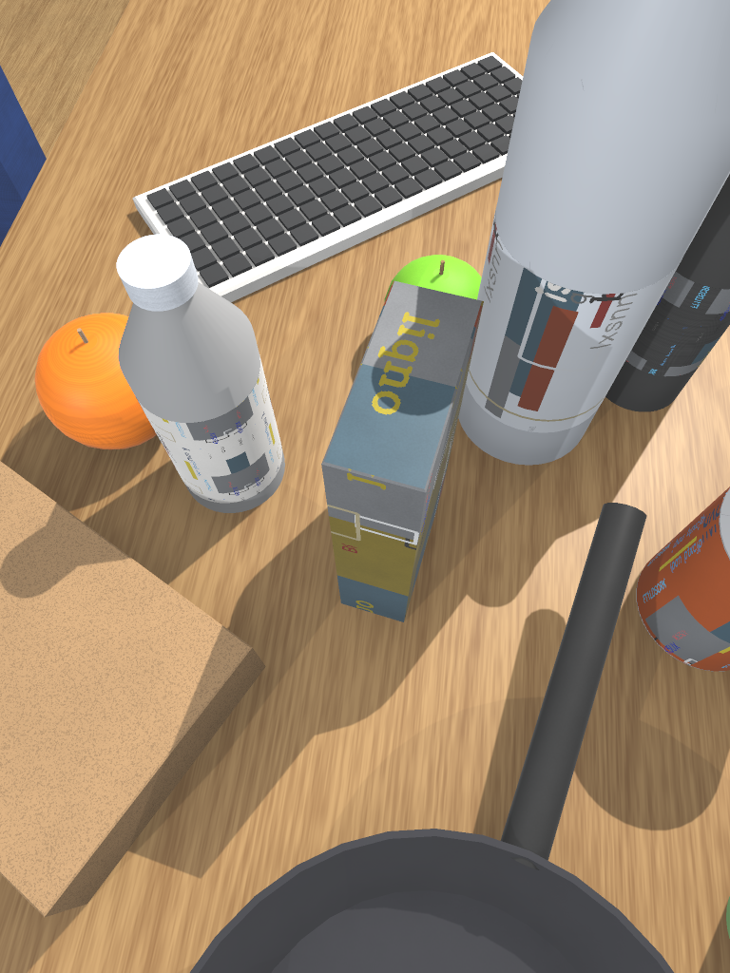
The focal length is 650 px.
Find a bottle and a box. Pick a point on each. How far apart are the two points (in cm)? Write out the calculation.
Bottle: at (199, 378), depth ≈ 29.4 cm
Box: at (396, 445), depth ≈ 23.2 cm
Difference in the image plane ≈ 9.2 cm
Depth difference = 29.4 − 23.2 = 6.2 cm
Total distance = √(difference in the image plane² + depth difference²) = √(9.2² + 6.2²) = 11.1 cm
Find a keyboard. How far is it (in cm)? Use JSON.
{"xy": [340, 179], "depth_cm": 52.0}
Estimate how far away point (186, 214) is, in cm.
50.8
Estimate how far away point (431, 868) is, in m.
0.302
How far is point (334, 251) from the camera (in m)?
0.501
